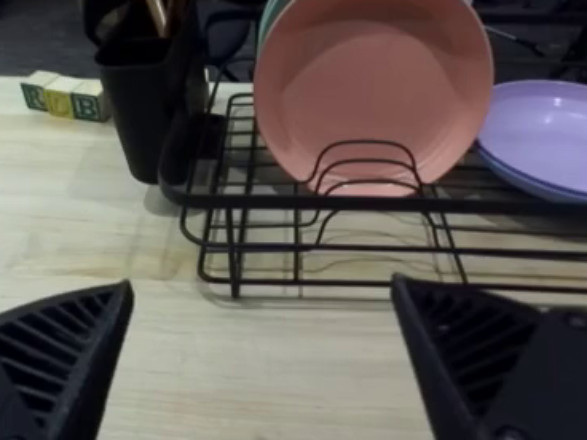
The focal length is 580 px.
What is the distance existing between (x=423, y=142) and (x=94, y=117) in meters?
0.319

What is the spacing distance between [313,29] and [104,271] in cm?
23.2

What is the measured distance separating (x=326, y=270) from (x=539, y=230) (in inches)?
6.79

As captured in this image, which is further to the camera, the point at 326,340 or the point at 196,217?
the point at 196,217

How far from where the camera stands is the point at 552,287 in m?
0.409

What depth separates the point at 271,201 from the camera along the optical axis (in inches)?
12.80

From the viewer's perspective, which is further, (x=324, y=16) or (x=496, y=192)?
(x=496, y=192)

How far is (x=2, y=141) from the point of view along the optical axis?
1.772 feet

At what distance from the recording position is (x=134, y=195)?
479 mm

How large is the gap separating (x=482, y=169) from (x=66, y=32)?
2.976 m

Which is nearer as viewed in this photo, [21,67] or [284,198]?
[284,198]

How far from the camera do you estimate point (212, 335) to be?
0.365 meters

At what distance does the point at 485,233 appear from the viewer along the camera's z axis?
0.455 m

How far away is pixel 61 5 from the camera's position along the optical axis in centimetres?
330.4

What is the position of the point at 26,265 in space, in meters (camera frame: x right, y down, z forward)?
(-0.193, 0.033, 0.409)

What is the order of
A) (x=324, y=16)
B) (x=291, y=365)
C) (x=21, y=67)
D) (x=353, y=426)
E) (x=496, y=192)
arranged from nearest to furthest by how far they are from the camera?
(x=353, y=426), (x=291, y=365), (x=324, y=16), (x=496, y=192), (x=21, y=67)

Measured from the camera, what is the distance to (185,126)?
429mm

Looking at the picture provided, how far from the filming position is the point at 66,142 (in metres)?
0.540

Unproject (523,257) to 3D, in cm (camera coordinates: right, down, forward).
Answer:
(16.1, 2.7, 42.3)

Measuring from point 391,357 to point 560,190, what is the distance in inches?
6.82

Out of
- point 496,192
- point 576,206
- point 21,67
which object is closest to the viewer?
point 576,206

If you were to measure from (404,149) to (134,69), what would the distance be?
0.209 meters

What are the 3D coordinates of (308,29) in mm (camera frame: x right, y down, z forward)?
(10, -139, 430)
